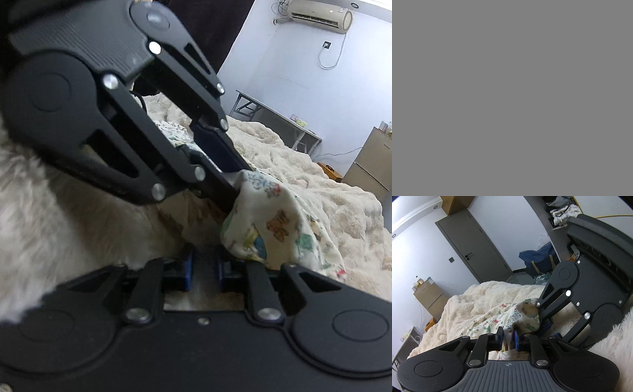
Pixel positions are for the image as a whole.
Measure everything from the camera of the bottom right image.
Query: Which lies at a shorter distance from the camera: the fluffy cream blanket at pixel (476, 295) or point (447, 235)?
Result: The fluffy cream blanket at pixel (476, 295).
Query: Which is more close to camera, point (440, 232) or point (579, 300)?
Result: Point (579, 300).
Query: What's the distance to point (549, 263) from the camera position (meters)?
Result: Around 1.20 m.
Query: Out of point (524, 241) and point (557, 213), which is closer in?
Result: Point (557, 213).
